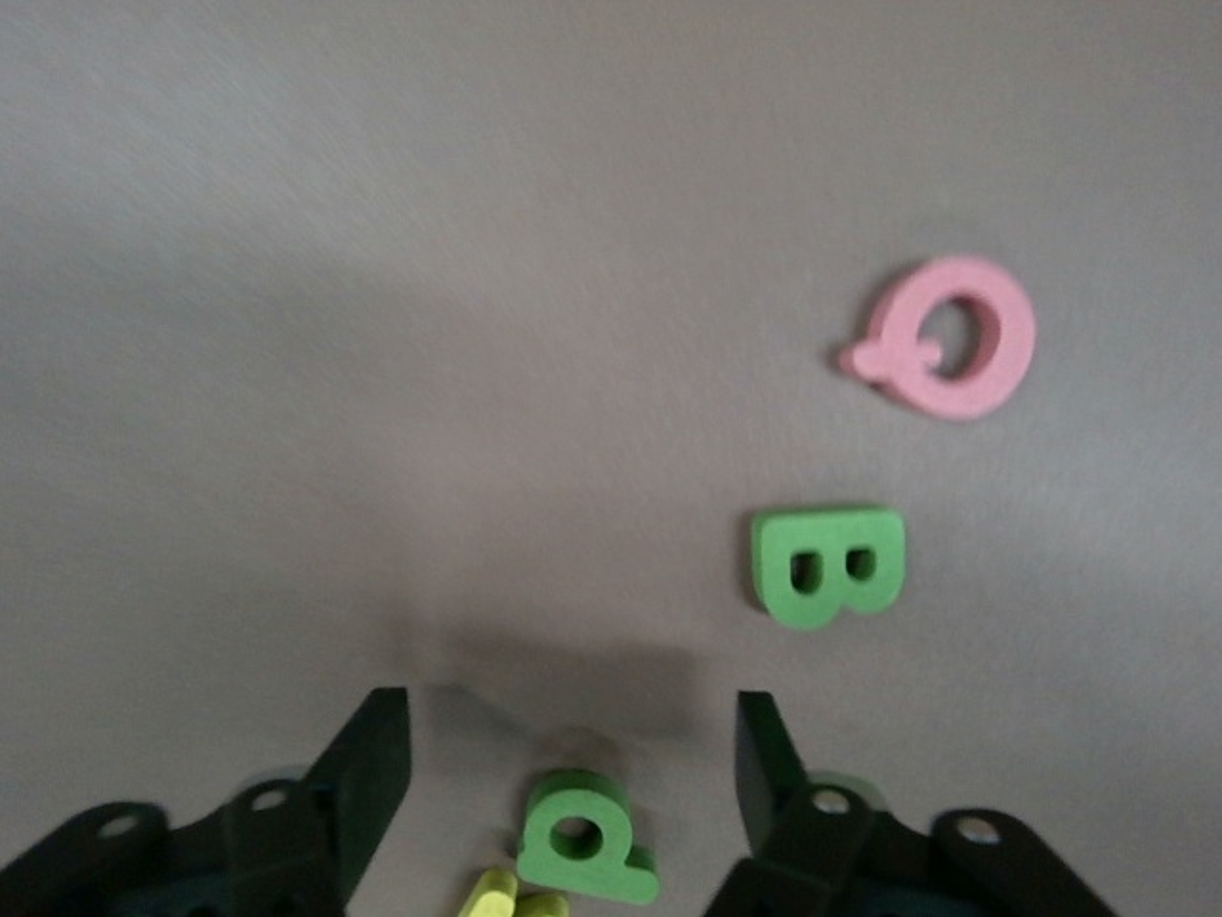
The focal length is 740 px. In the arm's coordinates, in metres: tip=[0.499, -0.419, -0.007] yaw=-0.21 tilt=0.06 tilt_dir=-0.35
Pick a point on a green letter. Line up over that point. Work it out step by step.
Green letter: pixel (583, 841)
Where the gripper would land: (570, 737)
Offset right in the image ≈ 0.002 m
Offset up in the image ≈ -0.024 m
Image right, in the arm's axes = (cos(yaw), sin(yaw)) = (cos(-0.21), sin(-0.21)) = (0.978, -0.208)
Image up, in the arm's axes = (-sin(yaw), cos(yaw)) = (0.208, 0.978)
Move = offset right × image right + offset up × image up = 0.002 × (0.978, -0.208) + (-0.024) × (0.208, 0.978) = (-0.003, -0.024) m
New position = tip + move = (0.499, -0.419) + (-0.003, -0.024) = (0.496, -0.443) m
Distance to move = √((-0.003)² + (-0.024)²) = 0.024 m
Lined up before moving (within 0.02 m)? 0.024 ≥ 0.02, so no
